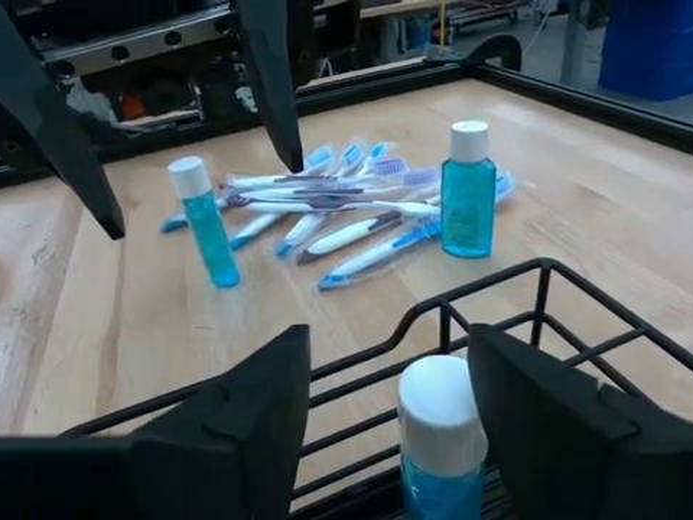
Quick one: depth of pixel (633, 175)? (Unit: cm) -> 39.3 centimetres or so.
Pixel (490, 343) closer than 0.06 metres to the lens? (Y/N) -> N
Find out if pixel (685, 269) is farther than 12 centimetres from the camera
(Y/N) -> Y
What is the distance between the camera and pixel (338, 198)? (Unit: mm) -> 400 millimetres from the camera.
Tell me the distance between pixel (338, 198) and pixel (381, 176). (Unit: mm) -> The distance is about 47 millimetres.
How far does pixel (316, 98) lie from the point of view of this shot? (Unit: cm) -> Depth: 63.6 centimetres.
